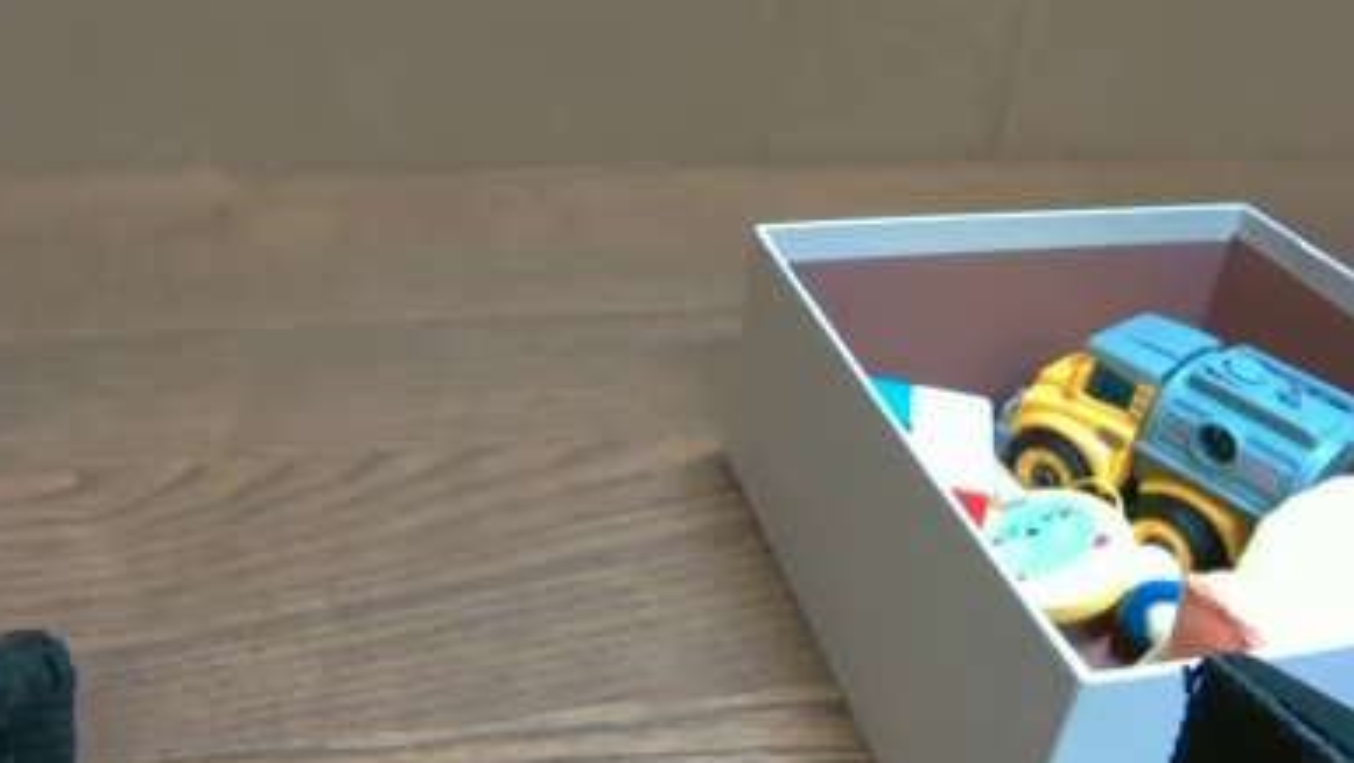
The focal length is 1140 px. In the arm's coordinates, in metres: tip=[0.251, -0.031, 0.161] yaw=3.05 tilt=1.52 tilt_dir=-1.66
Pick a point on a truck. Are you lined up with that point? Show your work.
Truck: at (1170, 421)
Going straight down, the gripper lands: below the image
Error right in the image ≈ 0.173 m
Error up in the image ≈ 0.217 m
Image right, in the arm's axes = (cos(yaw), sin(yaw)) = (cos(3.05), sin(3.05)) = (-0.996, 0.091)
Image up, in the arm's axes = (-sin(yaw), cos(yaw)) = (-0.091, -0.996)
Move = error right × image right + error up × image up = 0.173 × (-0.996, 0.091) + 0.217 × (-0.091, -0.996) = (-0.192, -0.200) m
Goal = tip + move = (0.251, -0.031) + (-0.192, -0.200) = (0.059, -0.231) m
Distance to move = √((-0.192)² + (-0.200)²) = 0.277 m
Lined up (within 0.02 m)? 0.277 ≥ 0.02, so no
